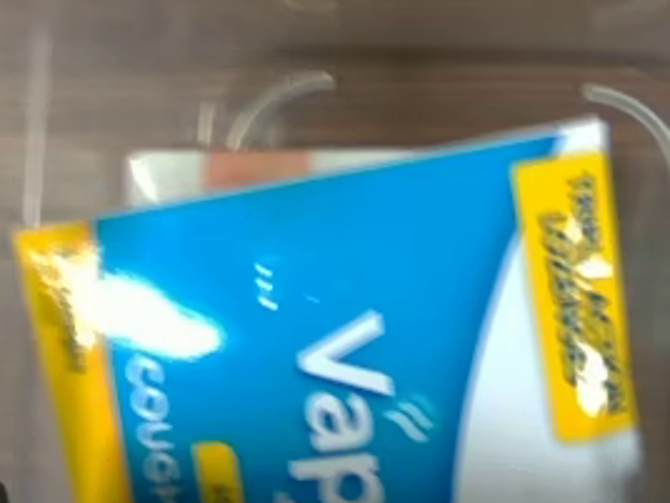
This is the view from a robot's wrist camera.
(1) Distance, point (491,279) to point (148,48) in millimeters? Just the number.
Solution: 117
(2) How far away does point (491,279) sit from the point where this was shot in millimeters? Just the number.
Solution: 103
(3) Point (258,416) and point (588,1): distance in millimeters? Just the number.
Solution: 118
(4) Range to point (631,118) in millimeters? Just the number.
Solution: 173
